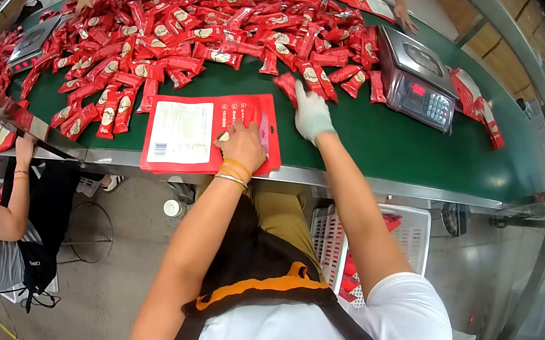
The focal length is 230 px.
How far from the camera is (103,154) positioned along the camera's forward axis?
0.463 metres

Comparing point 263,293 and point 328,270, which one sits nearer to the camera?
point 263,293

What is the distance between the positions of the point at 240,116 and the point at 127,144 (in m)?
0.297

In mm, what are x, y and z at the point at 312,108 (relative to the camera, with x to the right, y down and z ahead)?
(92, -138, 496)

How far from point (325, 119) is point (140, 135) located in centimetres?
44.7

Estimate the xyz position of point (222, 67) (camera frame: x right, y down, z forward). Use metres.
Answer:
(-0.133, -0.293, 0.588)

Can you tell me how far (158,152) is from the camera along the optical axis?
0.473 m

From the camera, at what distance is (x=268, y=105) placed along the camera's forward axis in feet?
1.810

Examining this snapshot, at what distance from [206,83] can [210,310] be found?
539 mm

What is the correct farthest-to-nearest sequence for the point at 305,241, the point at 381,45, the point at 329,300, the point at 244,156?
the point at 381,45 → the point at 305,241 → the point at 244,156 → the point at 329,300

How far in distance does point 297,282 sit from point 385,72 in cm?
66.8

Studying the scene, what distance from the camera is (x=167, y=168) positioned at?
467 millimetres

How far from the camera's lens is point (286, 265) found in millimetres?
475

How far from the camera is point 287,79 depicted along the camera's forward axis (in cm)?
54.6

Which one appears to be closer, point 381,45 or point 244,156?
point 244,156

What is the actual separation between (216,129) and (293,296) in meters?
0.407

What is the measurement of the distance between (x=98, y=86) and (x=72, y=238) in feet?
3.377

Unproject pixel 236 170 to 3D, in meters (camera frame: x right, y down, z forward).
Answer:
(-0.064, 0.001, 0.402)

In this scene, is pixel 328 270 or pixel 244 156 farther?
pixel 328 270

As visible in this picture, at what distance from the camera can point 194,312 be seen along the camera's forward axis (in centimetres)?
24.8

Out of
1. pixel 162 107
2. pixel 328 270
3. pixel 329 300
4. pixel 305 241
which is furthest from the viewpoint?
pixel 328 270

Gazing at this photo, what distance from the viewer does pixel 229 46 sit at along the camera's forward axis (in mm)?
540

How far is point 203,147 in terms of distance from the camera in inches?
20.03
